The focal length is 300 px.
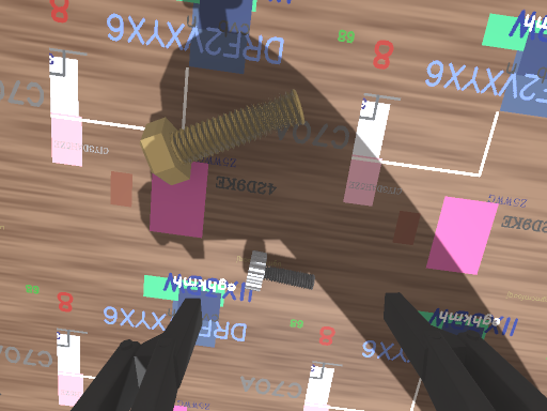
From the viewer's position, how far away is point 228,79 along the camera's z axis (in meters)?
0.177

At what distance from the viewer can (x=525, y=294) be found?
0.204m

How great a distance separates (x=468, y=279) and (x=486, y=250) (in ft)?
0.073

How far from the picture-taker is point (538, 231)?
19.4cm

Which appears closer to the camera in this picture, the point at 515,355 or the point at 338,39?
the point at 338,39

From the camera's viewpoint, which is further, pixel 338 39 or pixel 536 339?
pixel 536 339

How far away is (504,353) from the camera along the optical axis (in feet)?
0.703

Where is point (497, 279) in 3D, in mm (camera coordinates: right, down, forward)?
(149, 49, 202)

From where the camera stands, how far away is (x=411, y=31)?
170mm

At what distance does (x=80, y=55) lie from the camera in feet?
0.573

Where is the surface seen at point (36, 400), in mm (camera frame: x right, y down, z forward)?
(-178, 147, 229)

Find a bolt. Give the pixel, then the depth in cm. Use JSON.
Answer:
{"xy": [274, 274], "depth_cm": 18.7}

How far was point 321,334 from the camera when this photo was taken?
0.699 ft

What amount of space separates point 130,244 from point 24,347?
116 millimetres

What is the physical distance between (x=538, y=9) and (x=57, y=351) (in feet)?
1.221

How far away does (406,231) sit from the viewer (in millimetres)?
195

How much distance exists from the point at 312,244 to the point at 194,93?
0.117 metres
